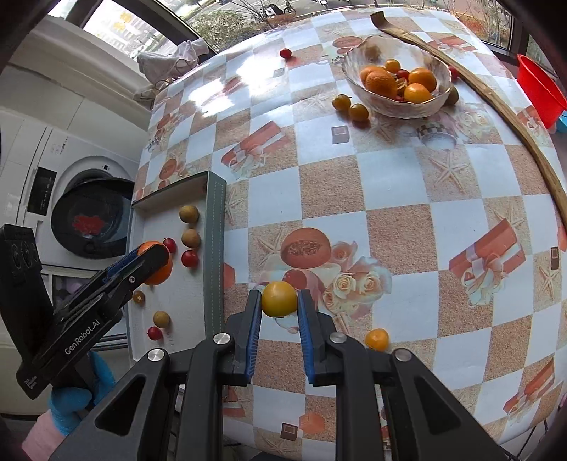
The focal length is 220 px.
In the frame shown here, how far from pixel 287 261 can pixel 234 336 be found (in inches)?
5.89

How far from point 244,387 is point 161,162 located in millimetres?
412

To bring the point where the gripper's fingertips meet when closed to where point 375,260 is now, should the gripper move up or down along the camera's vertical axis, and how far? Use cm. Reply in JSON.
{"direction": "up", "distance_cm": 2.0}

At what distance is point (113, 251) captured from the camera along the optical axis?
31.82 inches

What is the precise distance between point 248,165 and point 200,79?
0.325 m

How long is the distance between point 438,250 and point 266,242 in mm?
179

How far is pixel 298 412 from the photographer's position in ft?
0.621

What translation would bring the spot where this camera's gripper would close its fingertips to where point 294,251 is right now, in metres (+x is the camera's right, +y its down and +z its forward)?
(0.015, -0.027, 0.094)

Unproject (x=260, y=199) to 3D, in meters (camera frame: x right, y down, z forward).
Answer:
(-0.020, -0.051, 0.251)

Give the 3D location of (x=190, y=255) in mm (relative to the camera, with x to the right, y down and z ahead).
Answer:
(-112, 16, 262)

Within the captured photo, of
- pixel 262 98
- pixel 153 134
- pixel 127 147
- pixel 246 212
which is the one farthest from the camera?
pixel 127 147

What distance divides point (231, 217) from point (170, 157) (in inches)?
8.40

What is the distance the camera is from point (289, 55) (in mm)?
268

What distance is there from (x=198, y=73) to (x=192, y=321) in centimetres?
51.9

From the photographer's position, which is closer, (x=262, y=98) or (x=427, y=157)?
(x=427, y=157)

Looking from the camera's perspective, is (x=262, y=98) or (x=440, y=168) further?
(x=262, y=98)

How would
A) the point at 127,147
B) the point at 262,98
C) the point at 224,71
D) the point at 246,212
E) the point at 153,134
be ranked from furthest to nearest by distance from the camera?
the point at 127,147 > the point at 153,134 > the point at 224,71 > the point at 262,98 > the point at 246,212

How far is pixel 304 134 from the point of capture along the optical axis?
23.9 cm

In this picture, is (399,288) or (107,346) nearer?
(399,288)

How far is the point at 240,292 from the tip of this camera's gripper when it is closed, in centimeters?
12.5

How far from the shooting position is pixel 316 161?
227 millimetres

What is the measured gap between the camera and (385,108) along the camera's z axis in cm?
16.8

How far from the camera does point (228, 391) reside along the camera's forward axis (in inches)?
9.08

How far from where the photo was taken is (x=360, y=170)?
8.04 inches

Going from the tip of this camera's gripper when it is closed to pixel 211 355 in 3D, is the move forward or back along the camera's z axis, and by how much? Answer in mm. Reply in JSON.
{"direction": "back", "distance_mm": 64}

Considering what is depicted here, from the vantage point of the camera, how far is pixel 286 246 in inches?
8.98

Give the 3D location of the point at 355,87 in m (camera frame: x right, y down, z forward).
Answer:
(0.078, -0.156, 0.168)
